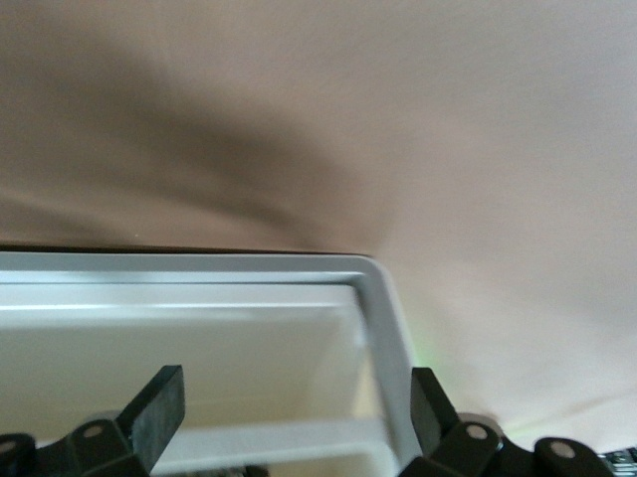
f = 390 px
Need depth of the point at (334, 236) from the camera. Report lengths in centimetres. It's 19.4 cm away.
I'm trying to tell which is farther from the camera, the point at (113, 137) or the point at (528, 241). The point at (528, 241) is more distant.
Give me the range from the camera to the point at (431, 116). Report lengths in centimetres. Roughly 14.4 cm from the viewpoint.
